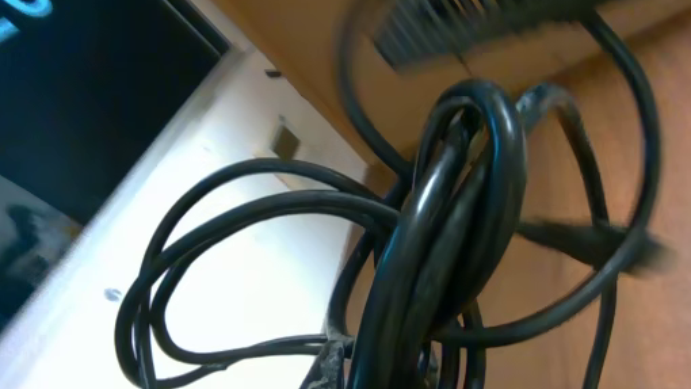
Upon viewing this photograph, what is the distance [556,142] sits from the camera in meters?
0.690

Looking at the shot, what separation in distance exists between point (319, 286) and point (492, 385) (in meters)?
0.385

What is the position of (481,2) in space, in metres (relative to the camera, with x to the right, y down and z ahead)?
(0.041, -0.058, 0.132)

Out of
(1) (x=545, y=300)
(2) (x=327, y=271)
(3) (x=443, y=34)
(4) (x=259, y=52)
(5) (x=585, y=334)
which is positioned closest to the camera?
(3) (x=443, y=34)

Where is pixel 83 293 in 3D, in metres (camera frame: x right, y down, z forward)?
(-0.300, 0.114, 0.520)

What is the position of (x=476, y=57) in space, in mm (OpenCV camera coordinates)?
(252, -263, 839)

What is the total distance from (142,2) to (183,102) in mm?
196

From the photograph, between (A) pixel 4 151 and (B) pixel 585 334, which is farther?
(A) pixel 4 151

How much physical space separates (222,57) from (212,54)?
0.093 ft

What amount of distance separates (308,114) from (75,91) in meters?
0.442

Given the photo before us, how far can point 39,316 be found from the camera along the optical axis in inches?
19.37

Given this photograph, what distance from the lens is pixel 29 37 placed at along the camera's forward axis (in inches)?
25.01

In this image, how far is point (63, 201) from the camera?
1.908 ft

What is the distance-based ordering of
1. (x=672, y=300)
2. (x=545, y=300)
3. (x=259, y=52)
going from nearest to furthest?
(x=672, y=300) < (x=545, y=300) < (x=259, y=52)

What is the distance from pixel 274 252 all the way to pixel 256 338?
5.89 inches

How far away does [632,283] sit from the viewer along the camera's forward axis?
0.461 metres

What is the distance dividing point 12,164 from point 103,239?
5.38 inches

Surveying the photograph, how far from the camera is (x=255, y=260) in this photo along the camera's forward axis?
0.722 meters

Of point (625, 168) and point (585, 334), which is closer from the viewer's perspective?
point (585, 334)

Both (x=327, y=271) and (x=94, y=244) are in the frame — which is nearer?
(x=94, y=244)

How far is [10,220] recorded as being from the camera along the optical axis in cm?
53.3

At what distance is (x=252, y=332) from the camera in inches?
26.23

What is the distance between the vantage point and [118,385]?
1.662ft
